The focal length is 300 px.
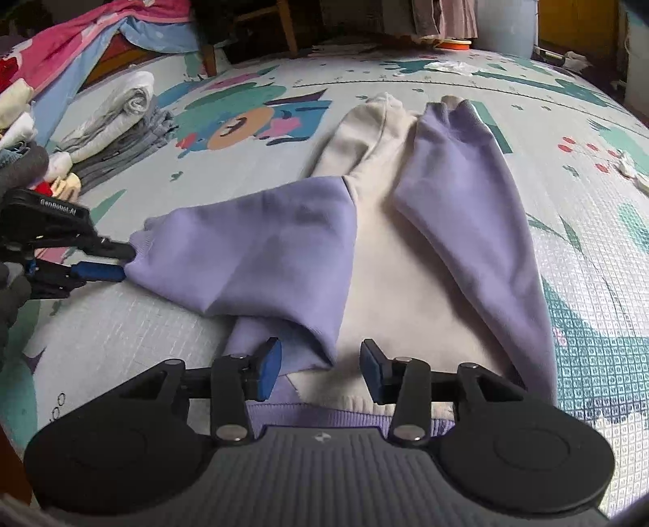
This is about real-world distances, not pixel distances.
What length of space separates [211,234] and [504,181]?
266 millimetres

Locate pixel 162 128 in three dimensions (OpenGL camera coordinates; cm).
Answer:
(-30.0, 27.6, -46.2)

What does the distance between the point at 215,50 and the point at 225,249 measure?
122.0 centimetres

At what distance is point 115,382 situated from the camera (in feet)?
0.591

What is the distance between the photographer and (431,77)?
528 millimetres

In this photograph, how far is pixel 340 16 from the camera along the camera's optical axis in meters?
1.006

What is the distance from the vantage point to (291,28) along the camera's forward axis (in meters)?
0.821

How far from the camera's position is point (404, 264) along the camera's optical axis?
20.2 cm

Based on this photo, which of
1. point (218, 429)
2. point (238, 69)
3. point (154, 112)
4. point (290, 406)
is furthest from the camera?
point (238, 69)

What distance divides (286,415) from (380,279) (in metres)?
0.105

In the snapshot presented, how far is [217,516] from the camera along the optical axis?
0.034 metres

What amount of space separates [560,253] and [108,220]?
20.66 inches

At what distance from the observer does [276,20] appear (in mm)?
989

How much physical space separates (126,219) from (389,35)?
105.7 centimetres

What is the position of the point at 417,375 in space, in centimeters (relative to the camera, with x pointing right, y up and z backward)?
(2.9, -3.0, -8.4)

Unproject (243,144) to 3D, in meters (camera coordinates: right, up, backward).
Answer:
(-0.113, 0.189, -0.398)

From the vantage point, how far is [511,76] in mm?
548

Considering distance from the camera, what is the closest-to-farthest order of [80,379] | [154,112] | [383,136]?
[80,379] < [383,136] < [154,112]

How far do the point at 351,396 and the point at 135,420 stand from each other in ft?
0.402

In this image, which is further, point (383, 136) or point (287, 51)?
point (287, 51)

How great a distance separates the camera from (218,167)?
363 mm

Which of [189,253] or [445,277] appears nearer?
[445,277]

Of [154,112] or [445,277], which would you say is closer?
[445,277]
